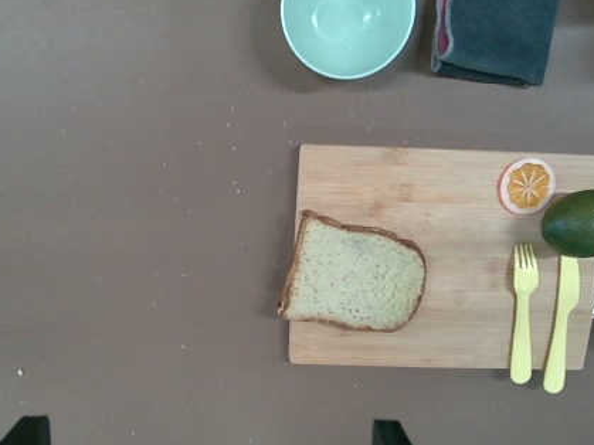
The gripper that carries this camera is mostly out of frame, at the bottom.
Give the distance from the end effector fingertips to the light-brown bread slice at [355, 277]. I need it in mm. 416 millimetres
